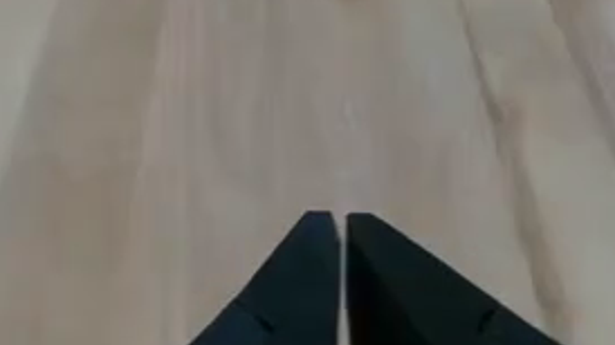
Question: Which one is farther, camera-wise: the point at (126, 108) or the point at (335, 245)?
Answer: point at (126, 108)

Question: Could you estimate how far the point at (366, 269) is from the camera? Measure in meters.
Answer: 0.090

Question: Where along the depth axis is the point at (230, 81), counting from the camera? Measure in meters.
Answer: 0.297

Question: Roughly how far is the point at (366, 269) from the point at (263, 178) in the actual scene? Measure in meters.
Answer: 0.179

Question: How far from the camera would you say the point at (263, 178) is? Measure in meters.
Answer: 0.267

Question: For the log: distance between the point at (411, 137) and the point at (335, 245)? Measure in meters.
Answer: 0.199

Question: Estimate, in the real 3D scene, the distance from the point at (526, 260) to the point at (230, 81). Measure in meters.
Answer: 0.132

